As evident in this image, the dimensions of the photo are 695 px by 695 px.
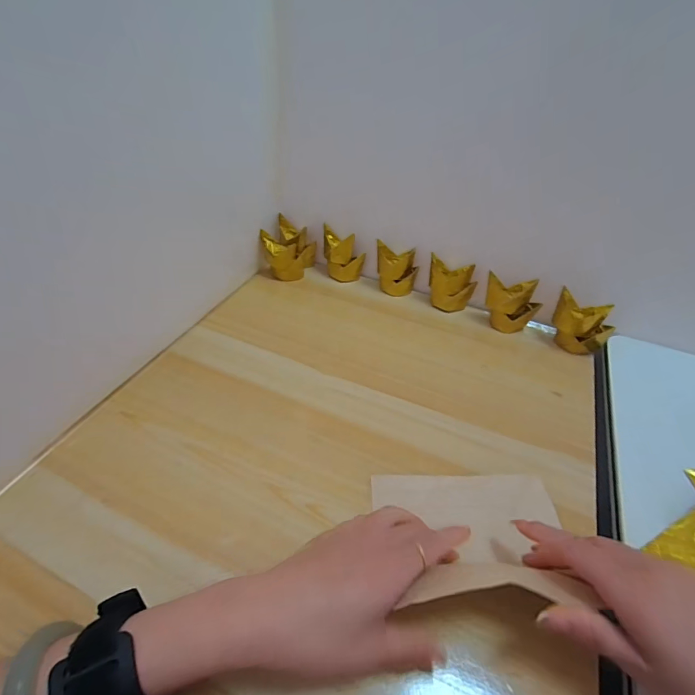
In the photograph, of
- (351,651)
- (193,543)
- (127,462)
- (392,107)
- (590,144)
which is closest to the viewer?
(351,651)

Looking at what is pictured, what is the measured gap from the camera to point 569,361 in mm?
475

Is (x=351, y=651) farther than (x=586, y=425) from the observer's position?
No

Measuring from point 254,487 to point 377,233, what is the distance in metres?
0.596

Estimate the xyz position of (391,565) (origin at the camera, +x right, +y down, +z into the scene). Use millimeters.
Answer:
(27, 133, 240)

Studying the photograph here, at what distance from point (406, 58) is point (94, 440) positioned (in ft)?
2.284

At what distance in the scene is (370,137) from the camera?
715 mm

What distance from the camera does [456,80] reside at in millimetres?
632

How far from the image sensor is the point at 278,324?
0.508 meters

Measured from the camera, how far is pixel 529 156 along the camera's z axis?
0.640 metres

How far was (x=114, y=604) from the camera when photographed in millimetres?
227

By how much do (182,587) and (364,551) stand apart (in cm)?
13.7

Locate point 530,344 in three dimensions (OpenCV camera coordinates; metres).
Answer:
(0.231, -0.003, 0.497)

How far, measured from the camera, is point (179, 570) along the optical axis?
0.936 ft

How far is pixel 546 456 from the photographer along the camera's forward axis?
367 millimetres

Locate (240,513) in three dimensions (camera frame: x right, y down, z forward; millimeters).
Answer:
(-85, 134, 316)

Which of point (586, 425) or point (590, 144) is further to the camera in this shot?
point (590, 144)

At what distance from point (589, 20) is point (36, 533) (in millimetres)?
804

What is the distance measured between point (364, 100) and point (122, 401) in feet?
2.012

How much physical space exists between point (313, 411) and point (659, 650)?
28.7 cm

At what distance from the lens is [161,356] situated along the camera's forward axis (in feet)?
1.446

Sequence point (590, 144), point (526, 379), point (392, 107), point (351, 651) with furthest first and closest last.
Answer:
point (392, 107), point (590, 144), point (526, 379), point (351, 651)

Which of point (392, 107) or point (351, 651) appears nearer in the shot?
point (351, 651)
